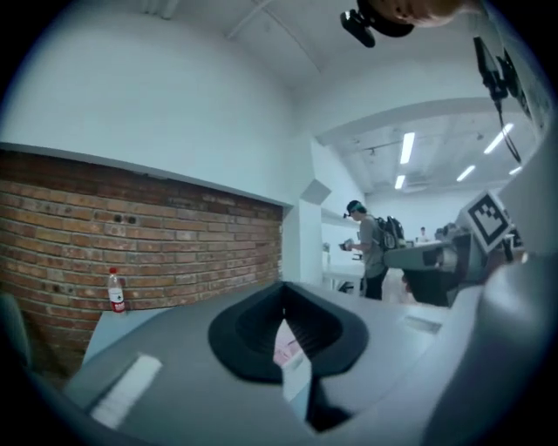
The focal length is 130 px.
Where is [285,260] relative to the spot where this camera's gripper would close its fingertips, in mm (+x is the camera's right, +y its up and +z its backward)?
(41, -349, -1050)

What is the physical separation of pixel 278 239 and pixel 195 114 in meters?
1.10

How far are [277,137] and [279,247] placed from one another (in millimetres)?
1006

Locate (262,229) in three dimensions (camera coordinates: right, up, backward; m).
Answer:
(-0.139, -0.102, -1.043)

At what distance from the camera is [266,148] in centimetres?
95.7

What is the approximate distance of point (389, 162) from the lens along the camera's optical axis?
2.90 metres

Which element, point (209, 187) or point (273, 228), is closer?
point (209, 187)

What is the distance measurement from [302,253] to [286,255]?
0.16 metres

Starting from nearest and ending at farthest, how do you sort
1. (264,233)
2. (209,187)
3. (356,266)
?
(209,187) → (264,233) → (356,266)

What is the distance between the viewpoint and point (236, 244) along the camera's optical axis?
2.814 feet

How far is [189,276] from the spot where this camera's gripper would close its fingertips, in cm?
76.1

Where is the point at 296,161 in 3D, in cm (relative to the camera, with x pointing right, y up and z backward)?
(15.7, 52.2, -117.5)

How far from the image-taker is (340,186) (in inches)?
91.53

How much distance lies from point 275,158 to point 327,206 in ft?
3.23

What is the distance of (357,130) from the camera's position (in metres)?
1.03

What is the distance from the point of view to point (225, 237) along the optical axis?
0.80 meters

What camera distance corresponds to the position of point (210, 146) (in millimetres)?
625

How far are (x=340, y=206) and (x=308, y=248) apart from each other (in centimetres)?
135.0

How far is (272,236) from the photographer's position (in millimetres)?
1118

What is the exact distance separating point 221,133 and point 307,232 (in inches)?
39.62

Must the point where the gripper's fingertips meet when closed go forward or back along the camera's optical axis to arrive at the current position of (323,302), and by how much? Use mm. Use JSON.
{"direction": "back", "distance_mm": 50}

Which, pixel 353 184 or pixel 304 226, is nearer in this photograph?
pixel 304 226

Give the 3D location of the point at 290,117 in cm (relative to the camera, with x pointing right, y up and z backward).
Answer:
(12.3, 115.8, -130.4)

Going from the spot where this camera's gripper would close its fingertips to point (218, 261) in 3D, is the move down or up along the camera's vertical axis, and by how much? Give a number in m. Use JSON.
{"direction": "down", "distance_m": 0.226}

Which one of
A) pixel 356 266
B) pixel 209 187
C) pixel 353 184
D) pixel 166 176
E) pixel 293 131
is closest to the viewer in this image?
pixel 166 176

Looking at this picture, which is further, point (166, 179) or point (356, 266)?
point (356, 266)

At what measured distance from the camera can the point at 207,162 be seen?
615 mm
